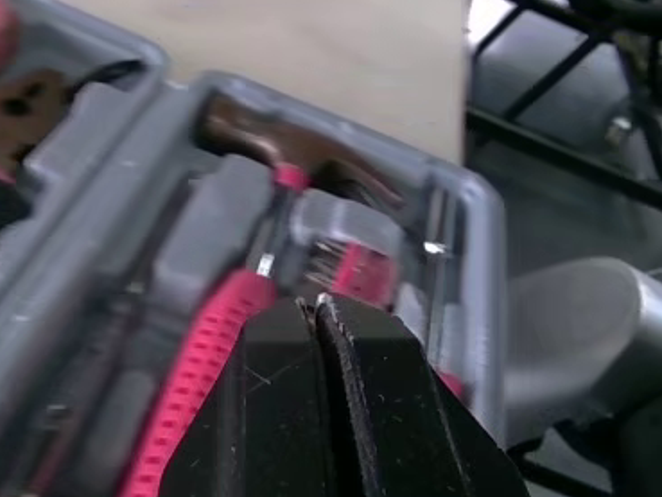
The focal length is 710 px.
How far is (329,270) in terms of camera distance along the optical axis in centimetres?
20.2

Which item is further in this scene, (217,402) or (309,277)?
(309,277)

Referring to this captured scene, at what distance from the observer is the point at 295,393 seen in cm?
6.8

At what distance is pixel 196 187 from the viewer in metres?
0.21

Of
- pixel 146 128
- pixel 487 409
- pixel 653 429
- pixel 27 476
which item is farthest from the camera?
pixel 653 429

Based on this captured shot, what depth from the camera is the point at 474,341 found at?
7.84 inches

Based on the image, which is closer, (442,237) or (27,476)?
(27,476)

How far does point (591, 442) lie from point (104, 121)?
0.31 metres

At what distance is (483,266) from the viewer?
0.22 metres

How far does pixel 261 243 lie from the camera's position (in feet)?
0.67

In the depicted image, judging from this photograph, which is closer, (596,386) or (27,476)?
(27,476)

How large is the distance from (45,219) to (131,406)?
0.05 meters

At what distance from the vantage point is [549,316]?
40.8cm

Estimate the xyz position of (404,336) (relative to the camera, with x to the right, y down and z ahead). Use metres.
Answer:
(0.008, 0.009, 0.078)

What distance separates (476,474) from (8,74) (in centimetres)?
21.5

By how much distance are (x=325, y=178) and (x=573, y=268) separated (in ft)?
0.75

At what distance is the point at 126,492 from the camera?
0.14m

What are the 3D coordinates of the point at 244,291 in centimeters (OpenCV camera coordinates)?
(-2.2, 1.1, 18.3)

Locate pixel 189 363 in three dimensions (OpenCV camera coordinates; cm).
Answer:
(-3.3, 2.6, 16.1)

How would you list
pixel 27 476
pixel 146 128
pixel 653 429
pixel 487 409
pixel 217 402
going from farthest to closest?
pixel 653 429 → pixel 146 128 → pixel 487 409 → pixel 27 476 → pixel 217 402

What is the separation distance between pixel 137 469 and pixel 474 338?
0.10m

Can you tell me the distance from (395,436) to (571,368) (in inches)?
13.23

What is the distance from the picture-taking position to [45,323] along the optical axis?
0.503 ft
